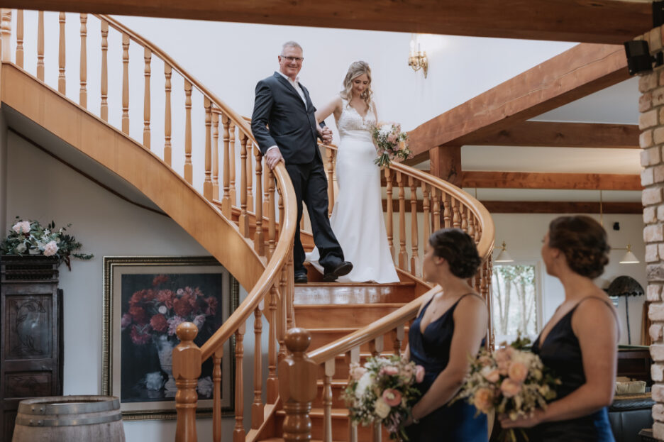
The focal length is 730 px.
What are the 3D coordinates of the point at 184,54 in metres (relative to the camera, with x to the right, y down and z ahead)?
(-1.46, -1.64, 7.24)

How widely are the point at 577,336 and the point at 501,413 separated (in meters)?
0.30

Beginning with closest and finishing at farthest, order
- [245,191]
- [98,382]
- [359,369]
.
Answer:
[359,369]
[245,191]
[98,382]

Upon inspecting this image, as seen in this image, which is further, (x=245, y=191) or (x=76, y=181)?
(x=76, y=181)

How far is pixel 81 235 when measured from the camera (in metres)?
6.35

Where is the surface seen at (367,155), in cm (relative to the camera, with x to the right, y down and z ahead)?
(27, -49, 544)

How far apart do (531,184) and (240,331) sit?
22.6 feet

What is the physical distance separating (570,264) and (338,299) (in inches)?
119

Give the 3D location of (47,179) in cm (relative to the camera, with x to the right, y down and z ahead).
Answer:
(-246, -36, 634)

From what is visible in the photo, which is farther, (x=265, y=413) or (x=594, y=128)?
(x=594, y=128)

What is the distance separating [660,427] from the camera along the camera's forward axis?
3604 mm

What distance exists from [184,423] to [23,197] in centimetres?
369

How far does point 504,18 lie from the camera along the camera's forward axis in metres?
3.52

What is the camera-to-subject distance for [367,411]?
247 centimetres

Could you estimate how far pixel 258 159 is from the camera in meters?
4.93

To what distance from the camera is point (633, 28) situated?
3.73 metres

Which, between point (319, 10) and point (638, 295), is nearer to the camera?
point (319, 10)

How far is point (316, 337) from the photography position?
4477 mm

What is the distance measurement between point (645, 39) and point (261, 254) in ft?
8.80

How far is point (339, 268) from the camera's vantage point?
5.02m

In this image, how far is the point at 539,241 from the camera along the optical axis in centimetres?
1211

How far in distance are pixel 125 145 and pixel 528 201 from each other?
832 cm

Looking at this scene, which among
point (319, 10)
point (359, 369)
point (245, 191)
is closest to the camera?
point (359, 369)
